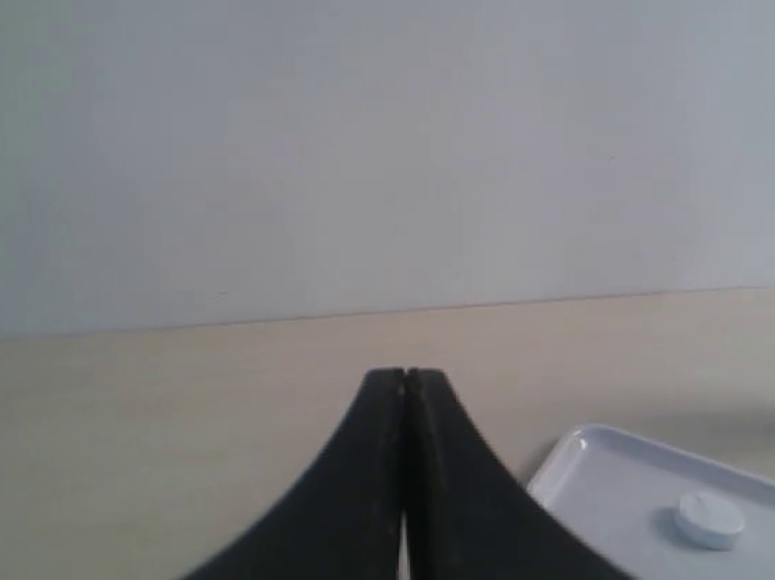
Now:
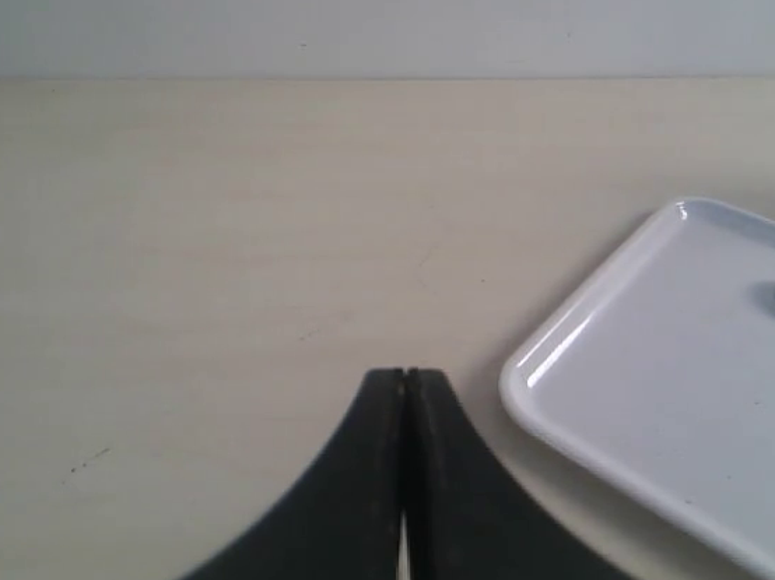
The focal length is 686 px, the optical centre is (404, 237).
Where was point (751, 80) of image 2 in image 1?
[633, 301]
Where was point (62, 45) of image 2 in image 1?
out of view
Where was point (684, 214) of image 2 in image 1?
[583, 443]
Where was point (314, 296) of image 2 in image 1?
hidden
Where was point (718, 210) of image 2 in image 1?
[614, 435]
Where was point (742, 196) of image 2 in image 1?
[635, 418]
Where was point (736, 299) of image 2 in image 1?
[639, 530]
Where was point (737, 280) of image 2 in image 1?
[639, 508]
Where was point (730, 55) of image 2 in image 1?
[611, 280]
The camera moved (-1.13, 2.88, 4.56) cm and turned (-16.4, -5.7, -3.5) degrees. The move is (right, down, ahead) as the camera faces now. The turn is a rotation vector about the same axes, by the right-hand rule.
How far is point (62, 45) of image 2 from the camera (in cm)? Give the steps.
Match in image 1: out of view, so can't triangulate
Depth by eye ≈ 63.8 cm
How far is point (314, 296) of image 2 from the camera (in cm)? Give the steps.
Match in image 1: hidden, so can't triangulate
Depth by eye ≈ 40.7 cm
